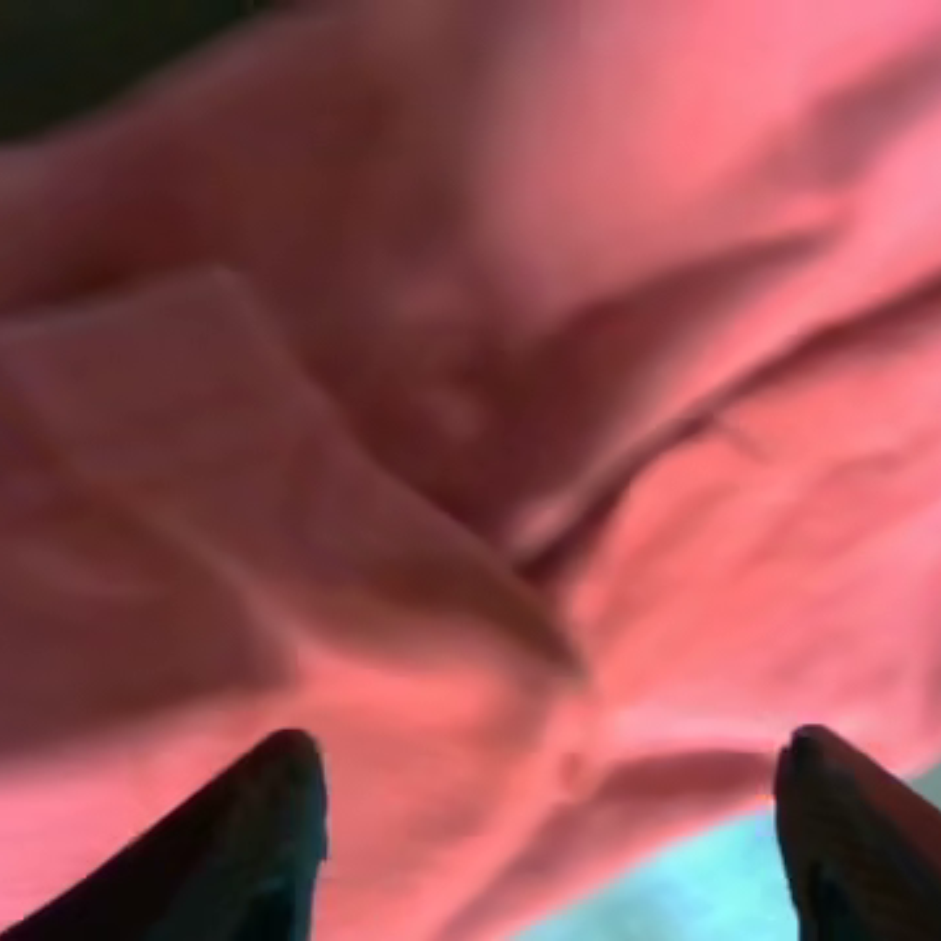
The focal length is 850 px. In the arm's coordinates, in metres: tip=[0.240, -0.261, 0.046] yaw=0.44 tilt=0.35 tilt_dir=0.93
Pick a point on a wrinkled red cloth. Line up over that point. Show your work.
Wrinkled red cloth: at (492, 341)
Going straight down, the gripper lands at: (456, 594)
Gap right in the picture ≈ 0.008 m
Gap up in the picture ≈ 0.040 m
Picture right, in the arm's axes = (cos(yaw), sin(yaw)) = (cos(0.44), sin(0.44)) = (0.905, 0.426)
Picture up, in the arm's axes = (-sin(yaw), cos(yaw)) = (-0.426, 0.905)
Move = gap right × picture right + gap up × picture up = 0.008 × (0.905, 0.426) + 0.040 × (-0.426, 0.905) = (-0.010, 0.040) m
Goal = tip + move = (0.240, -0.261) + (-0.010, 0.040) = (0.230, -0.221) m
Length of the move = √((-0.010)² + 0.040²) = 0.041 m
Lined up before the move (within 0.02 m)? 0.041 ≥ 0.02, so no
